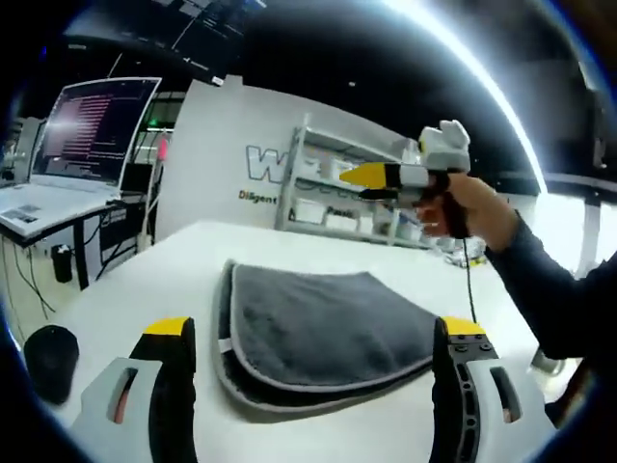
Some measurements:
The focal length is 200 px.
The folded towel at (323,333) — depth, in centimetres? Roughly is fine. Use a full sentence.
The z-distance from the camera to the folded towel at (323,333) is 24 centimetres.

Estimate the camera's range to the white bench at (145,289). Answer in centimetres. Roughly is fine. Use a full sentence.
Relative to the camera, the white bench at (145,289) sits at a depth of 23 centimetres.

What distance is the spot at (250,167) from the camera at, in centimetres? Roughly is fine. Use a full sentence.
The camera sees the spot at (250,167) at a depth of 260 centimetres.

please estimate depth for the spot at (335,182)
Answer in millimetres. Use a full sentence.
Relative to the camera, the spot at (335,182) sits at a depth of 2328 millimetres.

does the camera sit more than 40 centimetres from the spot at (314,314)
No

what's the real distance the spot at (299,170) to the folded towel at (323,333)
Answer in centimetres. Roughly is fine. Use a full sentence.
A string stretched from the spot at (299,170) to the folded towel at (323,333) would measure 229 centimetres.

